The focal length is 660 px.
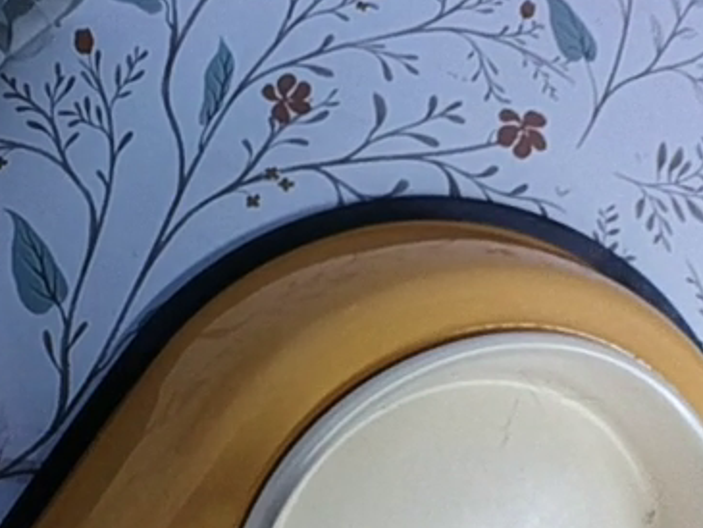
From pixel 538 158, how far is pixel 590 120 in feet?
0.09

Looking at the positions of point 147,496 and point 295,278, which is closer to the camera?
point 147,496

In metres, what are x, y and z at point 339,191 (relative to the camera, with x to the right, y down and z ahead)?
(-0.003, -0.021, 0.191)

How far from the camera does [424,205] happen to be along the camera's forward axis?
19.4cm

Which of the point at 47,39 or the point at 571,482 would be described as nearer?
the point at 571,482

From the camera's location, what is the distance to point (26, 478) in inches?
6.22

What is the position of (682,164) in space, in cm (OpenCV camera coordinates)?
(11.9, -3.4, 21.4)

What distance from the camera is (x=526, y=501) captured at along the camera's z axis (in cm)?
15.6

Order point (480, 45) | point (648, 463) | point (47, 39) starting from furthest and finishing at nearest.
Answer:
1. point (480, 45)
2. point (47, 39)
3. point (648, 463)

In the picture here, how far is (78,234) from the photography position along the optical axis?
0.17m

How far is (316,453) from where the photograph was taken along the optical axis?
12.8 centimetres

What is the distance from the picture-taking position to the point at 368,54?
0.20 meters

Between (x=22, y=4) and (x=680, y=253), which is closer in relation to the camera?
(x=22, y=4)

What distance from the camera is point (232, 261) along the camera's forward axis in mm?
181

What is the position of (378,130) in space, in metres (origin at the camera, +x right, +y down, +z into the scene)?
(0.008, -0.040, 0.197)

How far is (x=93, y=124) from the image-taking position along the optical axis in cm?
18.3

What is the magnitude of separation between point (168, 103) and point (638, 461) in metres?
0.17

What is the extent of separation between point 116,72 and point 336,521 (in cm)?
14.4

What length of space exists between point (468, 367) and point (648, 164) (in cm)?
11.9

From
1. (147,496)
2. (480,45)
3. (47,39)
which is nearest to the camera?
(147,496)

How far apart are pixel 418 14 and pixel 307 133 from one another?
6.0 centimetres

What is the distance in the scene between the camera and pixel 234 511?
12.3 centimetres

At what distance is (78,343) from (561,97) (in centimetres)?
17.1
